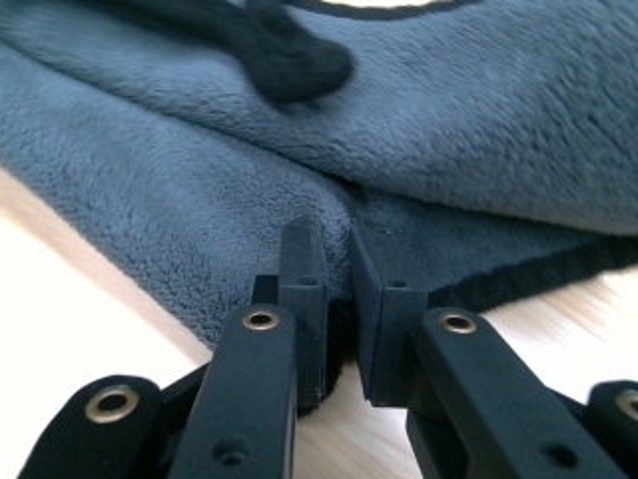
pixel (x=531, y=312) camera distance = 12.1 cm
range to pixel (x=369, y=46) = 10.1 cm
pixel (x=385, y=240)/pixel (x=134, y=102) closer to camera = pixel (x=385, y=240)
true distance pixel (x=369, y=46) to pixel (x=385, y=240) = 4.6 cm
